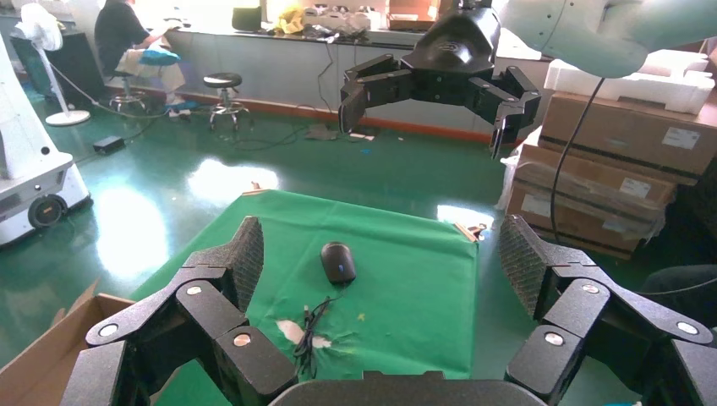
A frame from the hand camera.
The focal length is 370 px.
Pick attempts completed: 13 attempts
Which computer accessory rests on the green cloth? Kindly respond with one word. Mouse
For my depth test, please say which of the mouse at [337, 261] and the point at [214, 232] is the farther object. the point at [214, 232]
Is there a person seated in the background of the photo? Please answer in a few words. Yes, a person is seated.
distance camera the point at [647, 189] approx. 1.64 meters
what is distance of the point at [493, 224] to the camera approx. 2.23 meters
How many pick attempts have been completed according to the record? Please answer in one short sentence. According to the record, 13 attempts have been completed.
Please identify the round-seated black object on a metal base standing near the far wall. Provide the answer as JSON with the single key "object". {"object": "stool"}
